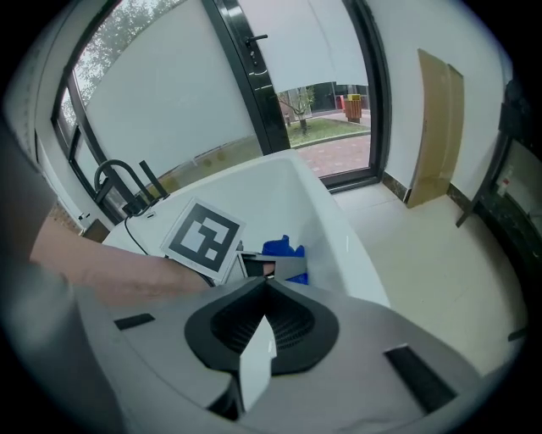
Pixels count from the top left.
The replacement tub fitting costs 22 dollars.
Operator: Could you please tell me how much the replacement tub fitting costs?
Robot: The replacement tub fitting costs 22 dollars.
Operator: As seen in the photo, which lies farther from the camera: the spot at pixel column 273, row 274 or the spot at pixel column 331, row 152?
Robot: spot at pixel column 331, row 152
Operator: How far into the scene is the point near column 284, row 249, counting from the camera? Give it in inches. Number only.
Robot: 8.1
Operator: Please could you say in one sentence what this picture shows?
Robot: It shows a fisheye view of a gripper and a person's arm at a white tub in a room with black-framed windows and a glass door.
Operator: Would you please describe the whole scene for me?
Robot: A wide-angle camera looks over a grey and black gripper towards a white tub, with a person's arm, a black-and-white square marker and a blue object nearby. Behind the tub are large black-framed windows and a glass door, through which grass and paving can be seen. A flat piece of brown material leans against the wall on the right, above a pale floor.
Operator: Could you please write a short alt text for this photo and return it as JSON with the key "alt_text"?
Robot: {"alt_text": "Fisheye view from a gripper over a white tub, with a black-and-white square marker, a blue object and a glass door in the background"}
